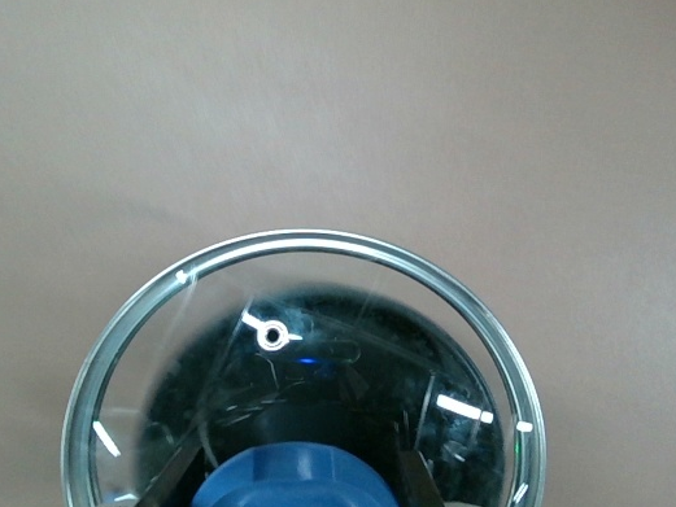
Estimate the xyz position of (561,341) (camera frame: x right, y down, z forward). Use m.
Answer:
(0.138, 0.055, 0.308)

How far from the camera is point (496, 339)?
0.176 metres

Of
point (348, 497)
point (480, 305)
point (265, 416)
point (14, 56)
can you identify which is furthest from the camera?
point (14, 56)

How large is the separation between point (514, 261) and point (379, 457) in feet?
0.602

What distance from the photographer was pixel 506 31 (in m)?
0.300

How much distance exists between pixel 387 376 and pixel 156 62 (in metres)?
0.231

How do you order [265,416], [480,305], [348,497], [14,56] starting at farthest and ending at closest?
[14,56]
[480,305]
[265,416]
[348,497]

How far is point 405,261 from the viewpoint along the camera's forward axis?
0.568 ft

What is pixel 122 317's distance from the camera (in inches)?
6.63

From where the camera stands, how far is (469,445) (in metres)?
0.174

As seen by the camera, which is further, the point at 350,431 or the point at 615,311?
the point at 615,311

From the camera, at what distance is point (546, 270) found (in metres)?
0.306

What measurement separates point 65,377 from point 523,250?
28.8 centimetres

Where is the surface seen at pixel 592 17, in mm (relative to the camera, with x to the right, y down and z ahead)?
(149, -138, 301)

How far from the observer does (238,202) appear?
298mm

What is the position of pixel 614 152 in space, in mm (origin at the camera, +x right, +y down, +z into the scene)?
(166, -60, 305)

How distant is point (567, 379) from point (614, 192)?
4.63 inches

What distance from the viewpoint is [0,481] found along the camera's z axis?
29.8 cm

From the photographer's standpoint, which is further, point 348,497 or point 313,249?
point 313,249

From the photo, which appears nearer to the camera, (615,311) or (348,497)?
(348,497)

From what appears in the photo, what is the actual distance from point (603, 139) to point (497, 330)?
0.190m

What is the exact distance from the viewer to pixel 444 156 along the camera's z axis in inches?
11.87

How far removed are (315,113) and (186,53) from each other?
0.082 metres
